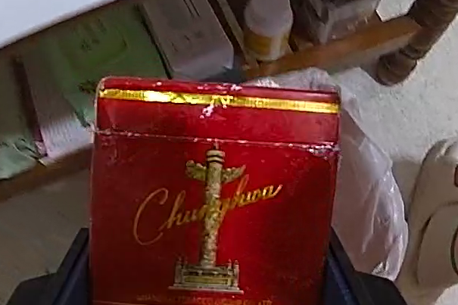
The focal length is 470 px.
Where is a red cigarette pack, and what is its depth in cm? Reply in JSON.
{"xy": [211, 182], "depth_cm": 10.0}
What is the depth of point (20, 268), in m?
0.612
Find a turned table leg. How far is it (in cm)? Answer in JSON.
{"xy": [438, 1], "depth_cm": 48.1}
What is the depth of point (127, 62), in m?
0.457
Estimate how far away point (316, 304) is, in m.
0.101
